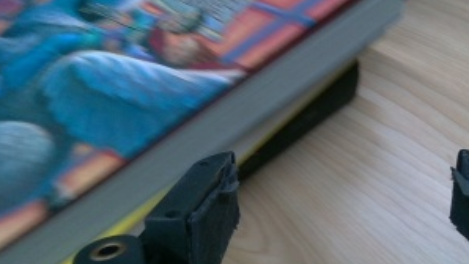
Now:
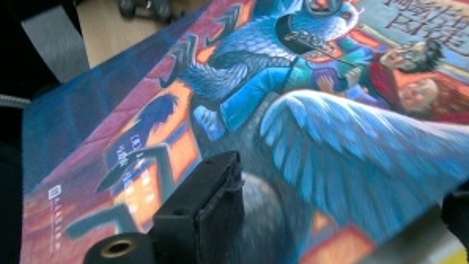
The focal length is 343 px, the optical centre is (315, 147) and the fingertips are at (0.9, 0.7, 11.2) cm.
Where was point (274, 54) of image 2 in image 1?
[67, 23]
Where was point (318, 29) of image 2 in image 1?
[113, 2]
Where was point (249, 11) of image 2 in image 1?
out of view
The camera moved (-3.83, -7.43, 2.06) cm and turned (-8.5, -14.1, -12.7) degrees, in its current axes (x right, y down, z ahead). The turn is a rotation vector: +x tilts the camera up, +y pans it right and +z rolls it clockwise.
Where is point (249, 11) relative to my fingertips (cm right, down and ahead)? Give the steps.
Match in image 1: out of view, so can't triangulate
Depth ≈ 18.5 cm
Right of the camera = (x - centre x) · depth / focal length = (249 - 315) · 18.5 / 343 = -3.6 cm
Down from the camera = (y - centre y) · depth / focal length = (11 - 147) · 18.5 / 343 = -7.3 cm
From the fingertips = (right, down, depth) - fingertips = (-3.6, -7.3, 18.5) - (0.9, 0.7, 11.2) = (-4.5, -8.0, 7.3) cm
Between the fingers? no
